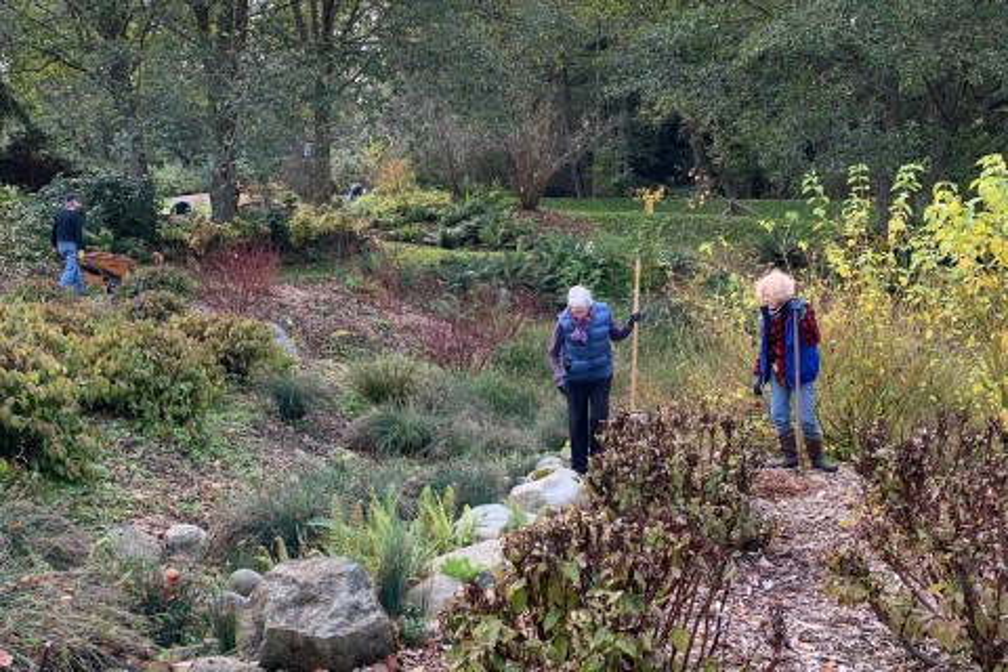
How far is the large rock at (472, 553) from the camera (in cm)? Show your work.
Edges: (431, 562), (502, 556)
Actual size ≈ 32.1 cm
Apparent size = √((502 - 431)² + (562 - 556)²) = 71 px
Focal length ≈ 1250 px
Depth = focal length · actual size / apparent size = 1250 · 32.1 / 71 = 565.1 cm
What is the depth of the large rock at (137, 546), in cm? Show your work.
Edges: (107, 544), (160, 544)
Actual size ≈ 27.2 cm
Apparent size = 160 - 107 = 53 px
Depth = focal length · actual size / apparent size = 1250 · 27.2 / 53 = 641.5 cm
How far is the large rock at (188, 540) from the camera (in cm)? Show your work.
Edges: (163, 537), (208, 539)
Actual size ≈ 25.3 cm
Apparent size = √((208 - 163)² + (539 - 537)²) = 45 px
Depth = focal length · actual size / apparent size = 1250 · 25.3 / 45 = 702.8 cm
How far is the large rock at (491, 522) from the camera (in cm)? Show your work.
Edges: (470, 513), (512, 513)
Actual size ≈ 22.5 cm
Apparent size = 512 - 470 = 42 px
Depth = focal length · actual size / apparent size = 1250 · 22.5 / 42 = 669.6 cm
